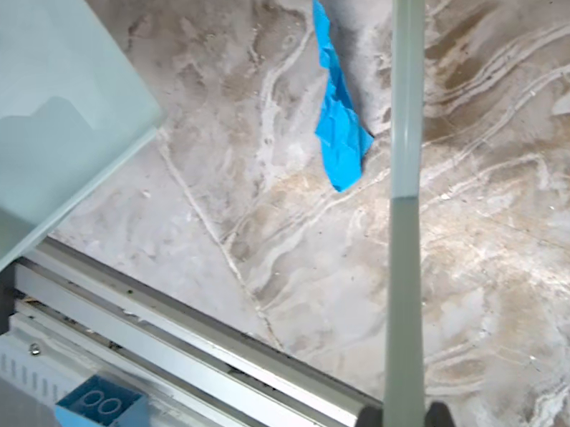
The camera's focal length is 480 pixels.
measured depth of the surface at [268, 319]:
32.2 centimeters
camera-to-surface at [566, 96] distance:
19.1 centimeters
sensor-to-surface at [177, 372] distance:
37.9 centimeters
